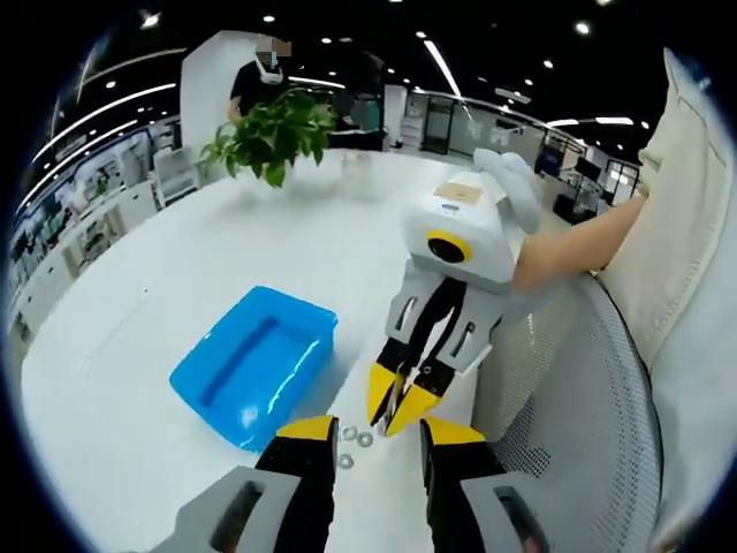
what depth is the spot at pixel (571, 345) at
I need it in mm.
205 mm.
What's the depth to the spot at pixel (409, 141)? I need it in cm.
491.1 cm.
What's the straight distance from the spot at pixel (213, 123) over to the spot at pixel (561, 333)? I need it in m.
3.191 m.
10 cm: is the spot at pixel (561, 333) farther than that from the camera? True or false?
True.
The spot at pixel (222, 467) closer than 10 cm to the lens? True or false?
False.
